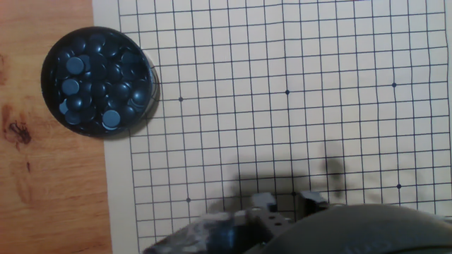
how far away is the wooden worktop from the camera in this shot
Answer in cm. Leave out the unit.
43.0
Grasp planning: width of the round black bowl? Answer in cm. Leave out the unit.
13.2
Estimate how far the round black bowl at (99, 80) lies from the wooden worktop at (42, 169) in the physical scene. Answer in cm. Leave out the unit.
15.2
